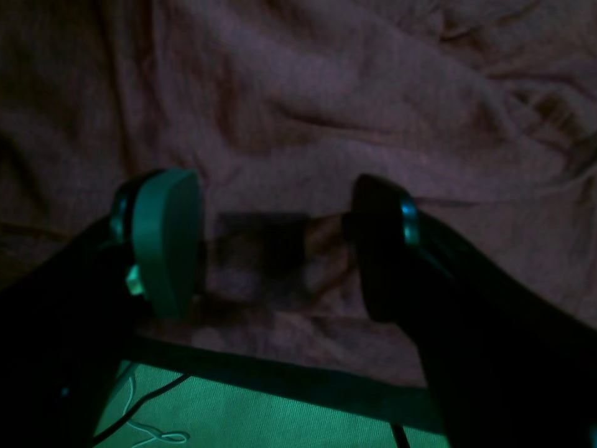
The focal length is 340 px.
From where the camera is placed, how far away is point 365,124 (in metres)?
0.129

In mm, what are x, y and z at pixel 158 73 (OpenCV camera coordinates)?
(-52, -57, 124)

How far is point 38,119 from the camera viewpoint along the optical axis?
127 millimetres

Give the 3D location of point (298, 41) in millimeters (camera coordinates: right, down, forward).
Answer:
(0, -65, 122)

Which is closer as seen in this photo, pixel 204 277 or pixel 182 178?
pixel 182 178

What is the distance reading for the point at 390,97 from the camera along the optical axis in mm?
127

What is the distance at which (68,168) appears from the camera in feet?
0.429

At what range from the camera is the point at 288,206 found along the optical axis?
0.444ft

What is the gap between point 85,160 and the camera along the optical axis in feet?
0.427

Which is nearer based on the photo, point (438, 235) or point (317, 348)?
point (438, 235)

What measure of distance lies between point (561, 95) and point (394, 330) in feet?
0.353

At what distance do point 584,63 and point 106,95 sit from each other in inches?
6.86

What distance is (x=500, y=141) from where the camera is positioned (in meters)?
0.131

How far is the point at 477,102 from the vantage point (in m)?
0.128

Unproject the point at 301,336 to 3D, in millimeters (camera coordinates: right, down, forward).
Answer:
(1, 49, 148)

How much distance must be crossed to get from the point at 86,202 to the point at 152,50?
6.5 cm

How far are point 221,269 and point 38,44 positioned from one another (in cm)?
11.1

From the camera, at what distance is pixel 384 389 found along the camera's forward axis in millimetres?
157

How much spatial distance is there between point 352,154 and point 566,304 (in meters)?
0.108

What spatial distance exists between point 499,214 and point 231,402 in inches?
41.24

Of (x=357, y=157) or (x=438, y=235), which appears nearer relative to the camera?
(x=438, y=235)
